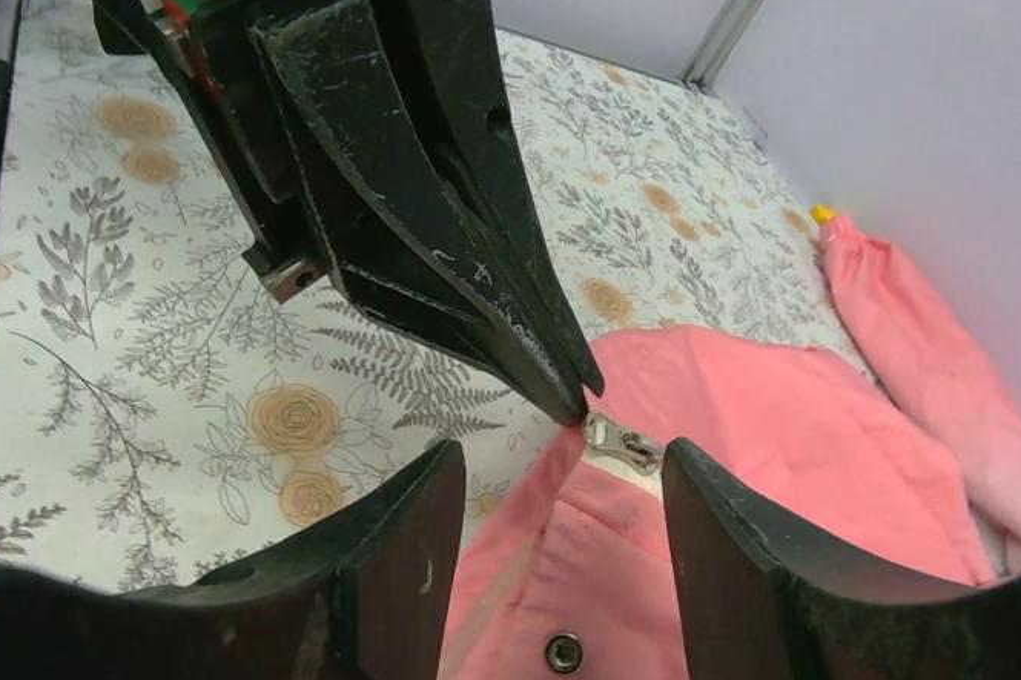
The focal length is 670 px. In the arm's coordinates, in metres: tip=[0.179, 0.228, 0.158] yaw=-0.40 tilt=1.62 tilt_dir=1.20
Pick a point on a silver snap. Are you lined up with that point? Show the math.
Silver snap: pixel (565, 654)
Spot straight below the gripper: (392, 672)
Offset right in the image ≈ 0.023 m
Offset up in the image ≈ -0.025 m, ignoring height (the point only appears above the landing spot because of the viewpoint)
Image right, in the arm's axes = (cos(yaw), sin(yaw)) = (cos(-0.40), sin(-0.40)) = (0.921, -0.389)
Image up, in the arm's axes = (-sin(yaw), cos(yaw)) = (0.389, 0.921)
Move = offset right × image right + offset up × image up = 0.023 × (0.921, -0.389) + (-0.025) × (0.389, 0.921) = (0.011, -0.032) m
Target = tip + move = (0.179, 0.228) + (0.011, -0.032) = (0.190, 0.196) m
Distance to move = √(0.011² + (-0.032)²) = 0.034 m
Lined up (within 0.02 m)? 0.034 ≥ 0.02, so no
